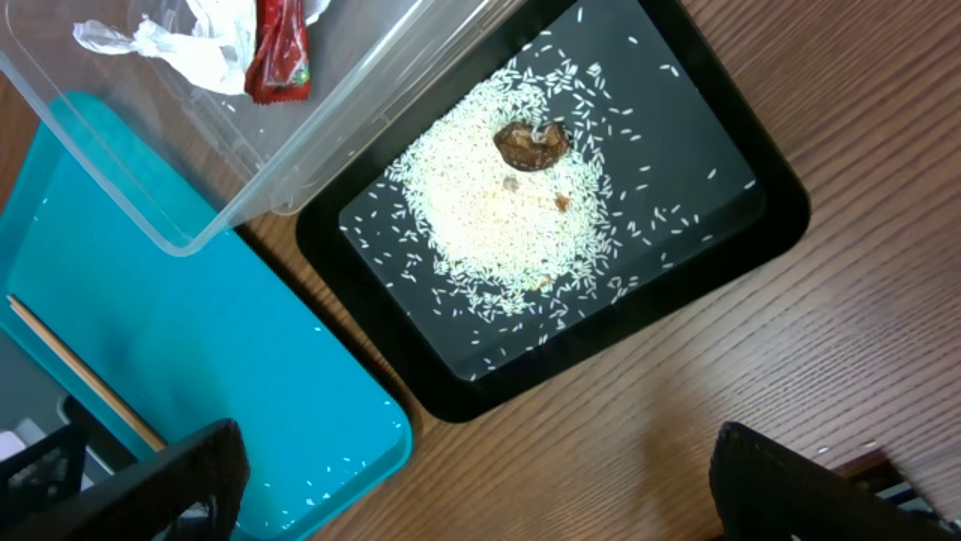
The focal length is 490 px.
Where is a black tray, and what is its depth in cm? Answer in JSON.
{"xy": [753, 226], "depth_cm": 28.9}
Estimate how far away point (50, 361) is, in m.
0.501
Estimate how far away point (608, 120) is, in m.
0.293
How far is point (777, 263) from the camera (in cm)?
29.4
